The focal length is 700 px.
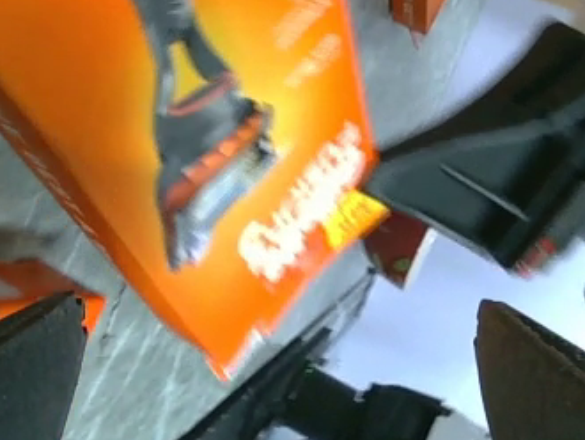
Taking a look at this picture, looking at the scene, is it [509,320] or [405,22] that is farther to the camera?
[405,22]

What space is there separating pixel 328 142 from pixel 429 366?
73.4cm

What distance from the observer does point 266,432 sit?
0.607m

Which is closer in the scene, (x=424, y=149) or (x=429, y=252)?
(x=424, y=149)

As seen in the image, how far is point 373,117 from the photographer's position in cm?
51.8

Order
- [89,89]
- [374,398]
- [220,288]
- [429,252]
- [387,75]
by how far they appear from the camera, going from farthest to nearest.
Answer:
[429,252], [374,398], [387,75], [220,288], [89,89]

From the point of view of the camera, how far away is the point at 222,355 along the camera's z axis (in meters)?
0.241

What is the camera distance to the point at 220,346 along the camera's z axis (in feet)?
0.778

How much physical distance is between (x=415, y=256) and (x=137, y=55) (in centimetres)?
50.6

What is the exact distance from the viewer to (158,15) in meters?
0.155

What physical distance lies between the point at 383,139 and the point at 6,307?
0.464m

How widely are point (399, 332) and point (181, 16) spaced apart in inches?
31.75

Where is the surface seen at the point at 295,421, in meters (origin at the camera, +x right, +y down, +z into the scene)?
(0.003, 0.182, 0.625)

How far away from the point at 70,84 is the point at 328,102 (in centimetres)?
10.1

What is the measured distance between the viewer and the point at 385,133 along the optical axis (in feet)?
1.927

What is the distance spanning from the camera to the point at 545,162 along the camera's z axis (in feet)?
0.963

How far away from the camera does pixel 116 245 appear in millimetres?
181

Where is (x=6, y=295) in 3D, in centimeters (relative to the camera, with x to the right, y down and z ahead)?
(-6.7, 1.8, 16.4)

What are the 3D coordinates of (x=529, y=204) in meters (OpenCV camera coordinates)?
(0.102, -0.006, 0.297)

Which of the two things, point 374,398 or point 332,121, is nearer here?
point 332,121

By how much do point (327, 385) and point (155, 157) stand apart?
49.9 centimetres

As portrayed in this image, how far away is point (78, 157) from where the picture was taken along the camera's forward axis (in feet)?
0.504

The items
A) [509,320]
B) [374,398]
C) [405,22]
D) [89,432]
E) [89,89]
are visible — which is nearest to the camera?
[509,320]
